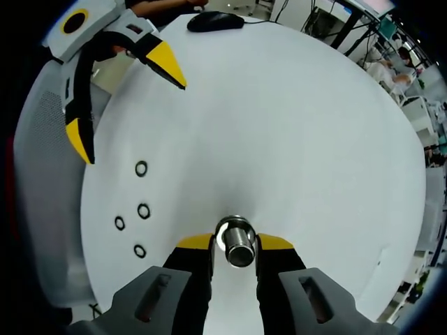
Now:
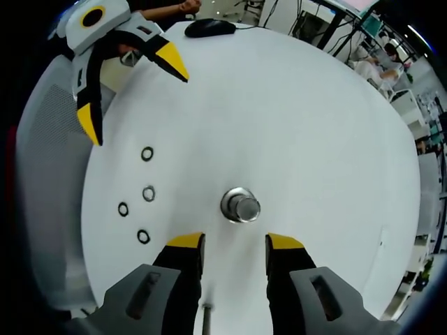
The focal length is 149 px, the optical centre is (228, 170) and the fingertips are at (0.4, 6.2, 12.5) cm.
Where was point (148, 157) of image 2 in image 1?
[142, 172]
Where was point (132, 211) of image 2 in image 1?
[128, 226]
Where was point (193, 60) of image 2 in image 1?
[195, 58]
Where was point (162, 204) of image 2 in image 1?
[158, 220]
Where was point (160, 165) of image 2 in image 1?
[155, 179]
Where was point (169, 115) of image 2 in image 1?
[165, 125]
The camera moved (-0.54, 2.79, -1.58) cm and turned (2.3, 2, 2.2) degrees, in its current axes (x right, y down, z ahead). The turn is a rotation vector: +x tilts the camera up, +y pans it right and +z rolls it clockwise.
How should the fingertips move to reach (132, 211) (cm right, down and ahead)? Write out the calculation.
Match in image 1: (128, 226)
Lens distortion: too large to triangulate
Depth ≈ 14.9 cm
Right of the camera ≈ -11.8 cm
Down from the camera ≈ 5.0 cm
Offset = (right, down, depth) - fingertips = (-11.8, 5.0, 14.9) - (0.4, 6.2, 12.5) = (-12.2, -1.2, 2.4) cm
Would the fingertips close on that exact spot? no
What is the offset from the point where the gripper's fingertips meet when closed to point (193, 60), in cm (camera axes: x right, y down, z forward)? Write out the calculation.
Match in image 1: (195, 58)
Lens distortion: too large to triangulate
Depth ≈ 19.4 cm
Right of the camera ≈ -5.8 cm
Down from the camera ≈ -18.6 cm
Offset = (right, down, depth) - fingertips = (-5.8, -18.6, 19.4) - (0.4, 6.2, 12.5) = (-6.2, -24.8, 6.9) cm
Would the fingertips close on that exact spot? no
